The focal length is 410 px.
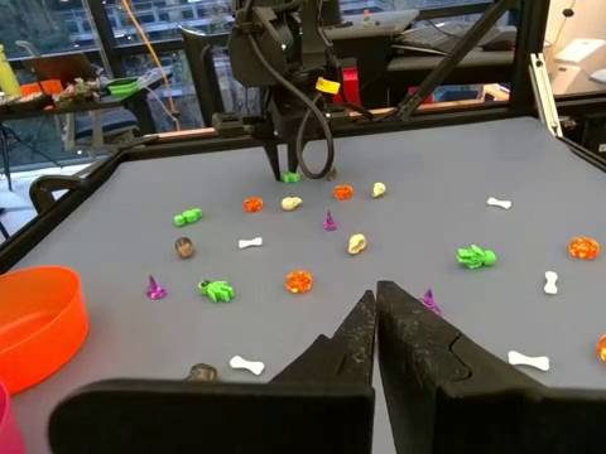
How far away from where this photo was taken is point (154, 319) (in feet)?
1.179

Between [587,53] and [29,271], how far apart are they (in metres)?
3.880

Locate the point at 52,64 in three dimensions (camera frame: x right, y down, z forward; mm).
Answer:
(-1249, -811, 2111)

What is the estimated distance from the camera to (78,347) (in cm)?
33.6

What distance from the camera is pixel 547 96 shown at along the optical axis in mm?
656

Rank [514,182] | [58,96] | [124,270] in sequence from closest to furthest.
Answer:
[124,270] → [514,182] → [58,96]

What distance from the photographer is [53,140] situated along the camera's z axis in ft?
11.523

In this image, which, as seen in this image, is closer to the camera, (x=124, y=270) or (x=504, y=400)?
(x=504, y=400)

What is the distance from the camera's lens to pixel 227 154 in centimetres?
72.1

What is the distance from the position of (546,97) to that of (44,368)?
760 millimetres

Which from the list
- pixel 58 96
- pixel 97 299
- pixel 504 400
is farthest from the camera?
pixel 58 96

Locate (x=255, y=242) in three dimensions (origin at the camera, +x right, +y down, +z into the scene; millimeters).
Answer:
(-50, 17, 448)

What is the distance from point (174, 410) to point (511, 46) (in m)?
1.145

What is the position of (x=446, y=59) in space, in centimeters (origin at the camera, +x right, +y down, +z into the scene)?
(24.6, -28.6, 68.6)

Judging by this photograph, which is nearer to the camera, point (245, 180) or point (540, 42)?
point (245, 180)

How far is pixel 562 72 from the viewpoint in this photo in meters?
3.086

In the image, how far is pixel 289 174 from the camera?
582 millimetres

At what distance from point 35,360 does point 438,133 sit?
0.628m

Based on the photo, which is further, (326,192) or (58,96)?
(58,96)

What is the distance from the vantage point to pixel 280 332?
0.324 m

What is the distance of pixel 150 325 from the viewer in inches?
13.91

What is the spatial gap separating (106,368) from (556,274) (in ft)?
1.221
